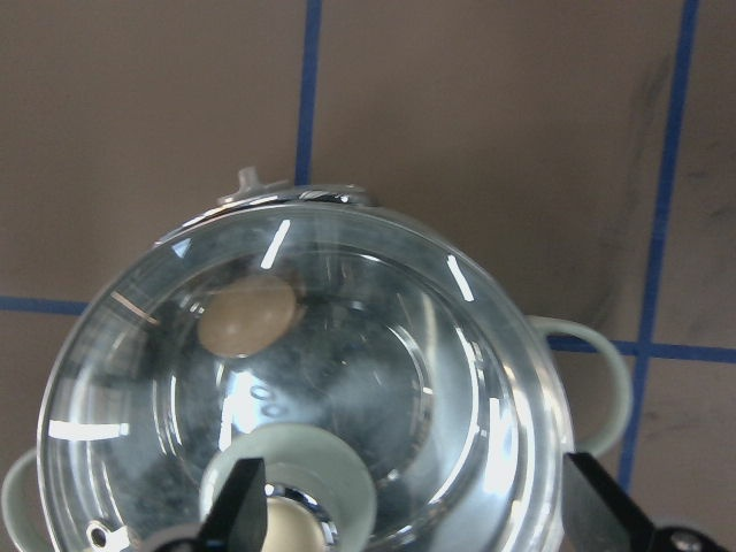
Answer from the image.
According to the wrist camera, the lid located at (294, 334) sits relative to the claw's center line at 0.5 inches up.
To line the gripper up with the lid, it needs to move 2.2 inches left.
